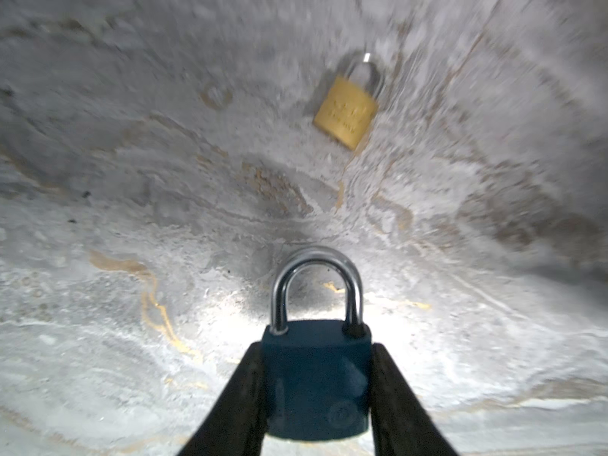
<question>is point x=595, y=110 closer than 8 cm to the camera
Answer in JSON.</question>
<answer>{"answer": false}</answer>
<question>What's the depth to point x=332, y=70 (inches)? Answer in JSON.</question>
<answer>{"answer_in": 5}</answer>
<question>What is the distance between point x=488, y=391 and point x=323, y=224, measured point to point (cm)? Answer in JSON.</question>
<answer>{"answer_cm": 14}</answer>
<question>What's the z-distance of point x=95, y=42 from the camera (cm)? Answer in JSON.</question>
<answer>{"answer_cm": 12}</answer>
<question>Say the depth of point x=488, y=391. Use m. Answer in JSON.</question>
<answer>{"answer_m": 0.16}</answer>
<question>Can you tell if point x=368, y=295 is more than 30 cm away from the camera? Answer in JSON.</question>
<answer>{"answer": false}</answer>
